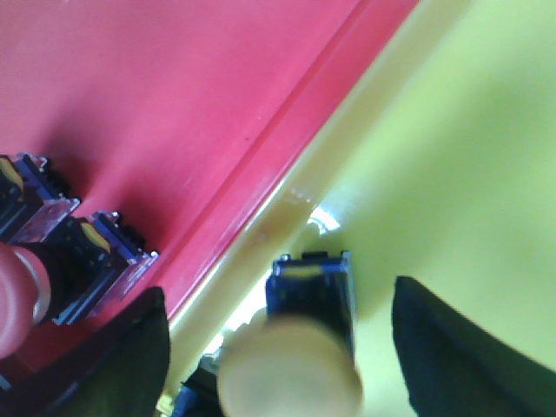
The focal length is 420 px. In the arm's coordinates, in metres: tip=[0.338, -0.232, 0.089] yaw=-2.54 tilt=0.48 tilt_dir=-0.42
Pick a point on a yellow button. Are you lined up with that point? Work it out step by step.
Yellow button: at (291, 374)
Where the gripper would land: (283, 314)
Offset right in the picture ≈ 0.004 m
Offset up in the picture ≈ -0.011 m
Picture right, in the arm's axes = (cos(yaw), sin(yaw)) = (cos(-2.54), sin(-2.54)) = (-0.824, -0.566)
Picture up, in the arm's axes = (-sin(yaw), cos(yaw)) = (0.566, -0.824)
Move = offset right × picture right + offset up × picture up = 0.004 × (-0.824, -0.566) + (-0.011) × (0.566, -0.824) = (-0.010, 0.007) m
Target = tip + move = (0.338, -0.232) + (-0.010, 0.007) = (0.328, -0.225) m
Length of the move = √((-0.010)² + 0.007²) = 0.012 m
Lined up (within 0.02 m)? 0.012 < 0.02, so yes
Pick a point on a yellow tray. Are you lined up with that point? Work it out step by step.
Yellow tray: at (452, 156)
Where the gripper would land: (283, 314)
Offset right in the picture ≈ 0.053 m
Offset up in the picture ≈ 0.049 m
Picture right, in the arm's axes = (cos(yaw), sin(yaw)) = (cos(-2.54), sin(-2.54)) = (-0.824, -0.566)
Picture up, in the arm's axes = (-sin(yaw), cos(yaw)) = (0.566, -0.824)
Move = offset right × picture right + offset up × picture up = 0.053 × (-0.824, -0.566) + 0.049 × (0.566, -0.824) = (-0.016, -0.070) m
Target = tip + move = (0.338, -0.232) + (-0.016, -0.070) = (0.322, -0.302) m
Length of the move = √((-0.016)² + (-0.070)²) = 0.072 m
Lined up (within 0.02 m)? 0.072 ≥ 0.02, so no
